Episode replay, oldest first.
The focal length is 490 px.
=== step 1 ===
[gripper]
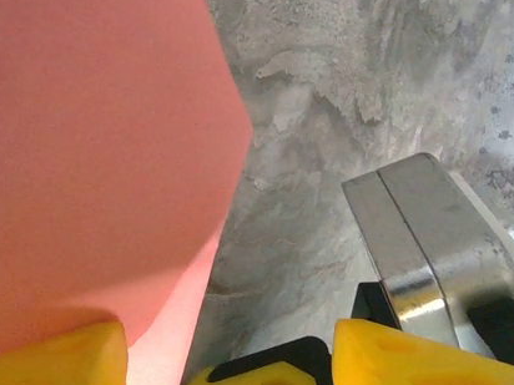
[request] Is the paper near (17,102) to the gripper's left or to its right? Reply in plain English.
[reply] left
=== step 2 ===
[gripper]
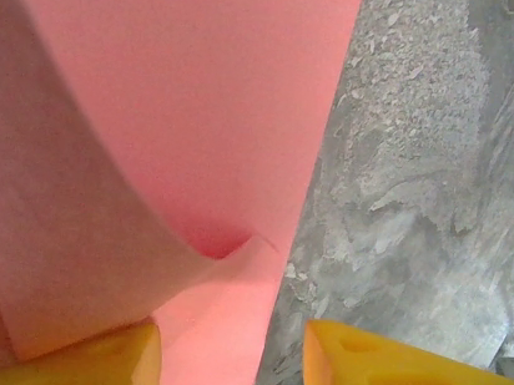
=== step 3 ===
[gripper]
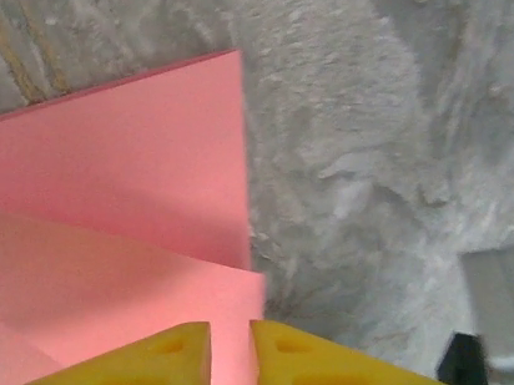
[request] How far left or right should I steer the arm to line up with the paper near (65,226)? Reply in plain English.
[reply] From here, 3.4 cm left.
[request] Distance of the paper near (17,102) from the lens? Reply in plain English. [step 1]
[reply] Roughly 6.5 cm.
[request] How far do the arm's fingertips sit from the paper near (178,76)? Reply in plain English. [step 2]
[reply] My estimate: 5.3 cm.
